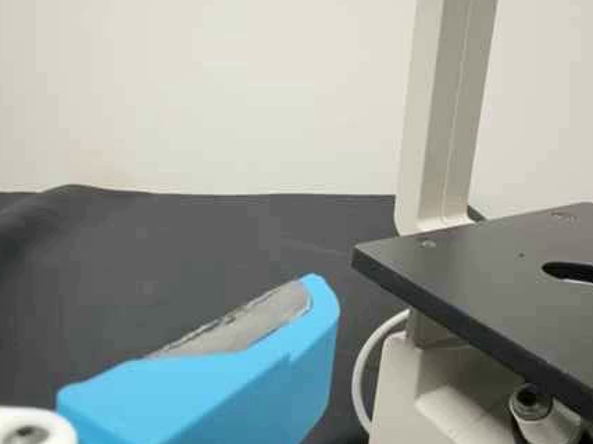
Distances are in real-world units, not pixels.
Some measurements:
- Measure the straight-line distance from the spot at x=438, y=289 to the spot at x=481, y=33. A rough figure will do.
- 14 cm
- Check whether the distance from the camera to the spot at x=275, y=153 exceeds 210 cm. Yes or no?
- No
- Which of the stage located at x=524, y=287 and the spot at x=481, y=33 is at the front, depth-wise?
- The stage located at x=524, y=287
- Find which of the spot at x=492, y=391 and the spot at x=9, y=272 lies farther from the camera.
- The spot at x=9, y=272
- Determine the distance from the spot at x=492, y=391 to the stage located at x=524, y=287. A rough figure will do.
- 9 cm
